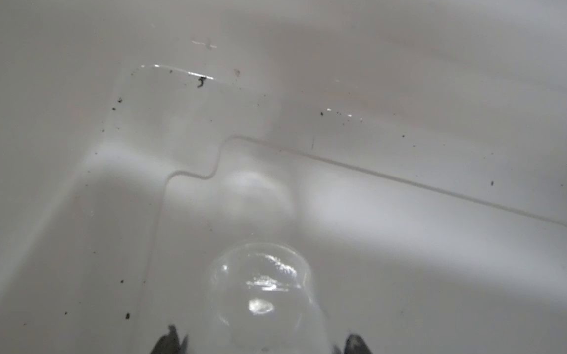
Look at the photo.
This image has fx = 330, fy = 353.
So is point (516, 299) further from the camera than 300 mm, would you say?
no
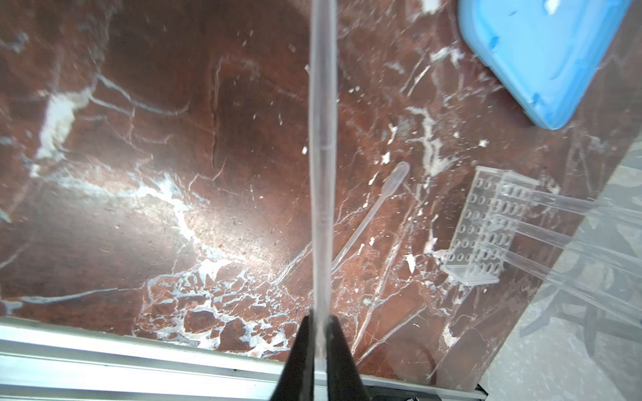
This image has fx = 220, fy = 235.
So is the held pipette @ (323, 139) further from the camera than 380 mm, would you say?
no
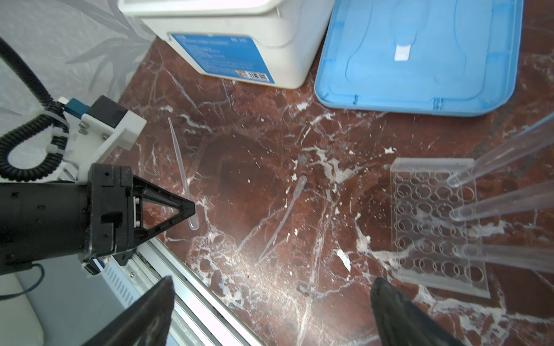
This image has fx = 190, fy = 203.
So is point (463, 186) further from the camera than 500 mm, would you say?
no
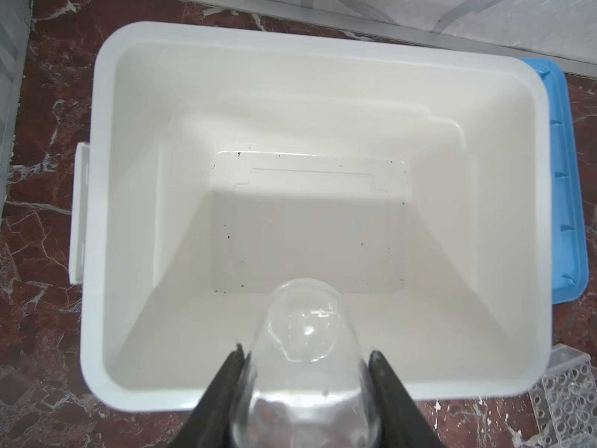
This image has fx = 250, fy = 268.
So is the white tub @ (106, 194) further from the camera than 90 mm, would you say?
yes
